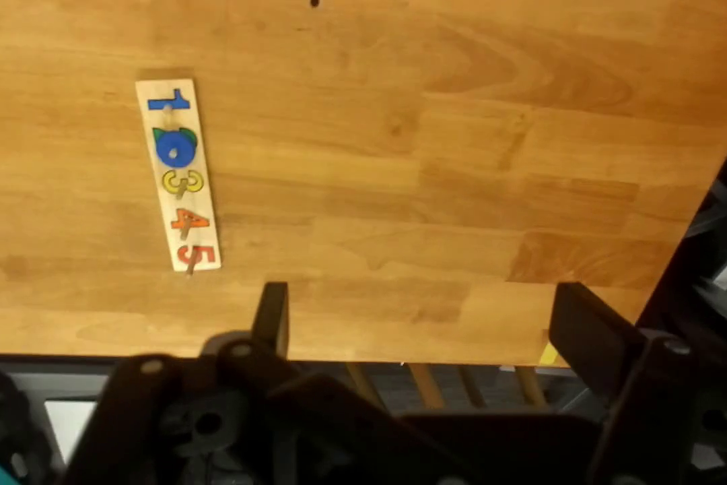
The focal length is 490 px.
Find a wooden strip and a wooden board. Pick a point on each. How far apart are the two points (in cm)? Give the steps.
Wooden strip: at (164, 96), depth ≈ 48.7 cm
Wooden board: at (466, 149), depth ≈ 55.3 cm
Gap across the image ≈ 31.8 cm
Depth gap = 55.3 - 48.7 = 6.6 cm
Straight-line distance = sqrt(gap across the image^2 + depth gap^2) = sqrt(31.8^2 + 6.6^2) = 32.5 cm
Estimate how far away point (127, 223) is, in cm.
55.3
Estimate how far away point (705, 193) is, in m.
0.614
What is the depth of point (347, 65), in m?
0.493
